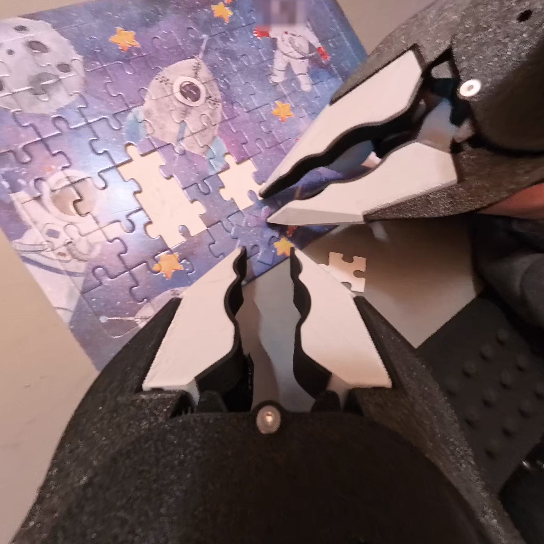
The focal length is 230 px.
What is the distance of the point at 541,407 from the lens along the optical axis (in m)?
0.173

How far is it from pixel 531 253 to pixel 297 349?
214 millimetres

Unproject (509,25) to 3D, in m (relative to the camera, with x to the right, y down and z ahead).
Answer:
(0.089, -0.092, 0.085)

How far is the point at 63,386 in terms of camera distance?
0.128 meters

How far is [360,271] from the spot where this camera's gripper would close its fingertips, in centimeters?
7.7

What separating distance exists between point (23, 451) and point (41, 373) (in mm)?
39

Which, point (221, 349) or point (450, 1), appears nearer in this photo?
point (221, 349)

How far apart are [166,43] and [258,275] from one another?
0.582 ft

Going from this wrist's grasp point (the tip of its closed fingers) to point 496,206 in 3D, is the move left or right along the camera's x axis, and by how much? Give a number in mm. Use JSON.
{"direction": "right", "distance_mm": 125}

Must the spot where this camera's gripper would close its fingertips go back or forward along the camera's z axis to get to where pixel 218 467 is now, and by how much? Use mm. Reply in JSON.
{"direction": "back", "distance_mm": 108}

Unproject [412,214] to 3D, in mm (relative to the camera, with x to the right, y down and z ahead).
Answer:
(66, -27, 108)

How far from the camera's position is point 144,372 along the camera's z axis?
65 millimetres

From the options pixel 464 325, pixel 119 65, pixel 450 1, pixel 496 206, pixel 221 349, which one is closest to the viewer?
pixel 221 349

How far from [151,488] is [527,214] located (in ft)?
0.659

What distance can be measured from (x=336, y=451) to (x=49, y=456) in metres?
0.166

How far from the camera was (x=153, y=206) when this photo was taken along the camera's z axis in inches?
5.90

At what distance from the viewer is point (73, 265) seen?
135mm

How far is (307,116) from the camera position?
0.183 meters

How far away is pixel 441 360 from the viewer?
6.79 inches

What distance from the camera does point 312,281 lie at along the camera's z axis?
102 millimetres

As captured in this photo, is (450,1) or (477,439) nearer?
(450,1)

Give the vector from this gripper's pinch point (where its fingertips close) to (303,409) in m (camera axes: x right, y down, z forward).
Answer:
(0.022, 0.110, 0.006)

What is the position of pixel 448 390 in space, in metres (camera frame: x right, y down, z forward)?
(0.128, 0.085, 0.164)

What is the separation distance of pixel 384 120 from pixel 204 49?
150 millimetres

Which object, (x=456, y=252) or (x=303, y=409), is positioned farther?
(x=456, y=252)

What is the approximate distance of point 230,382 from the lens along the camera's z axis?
0.241 feet

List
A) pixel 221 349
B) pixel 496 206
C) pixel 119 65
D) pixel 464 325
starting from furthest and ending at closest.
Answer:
pixel 464 325 > pixel 119 65 > pixel 496 206 > pixel 221 349
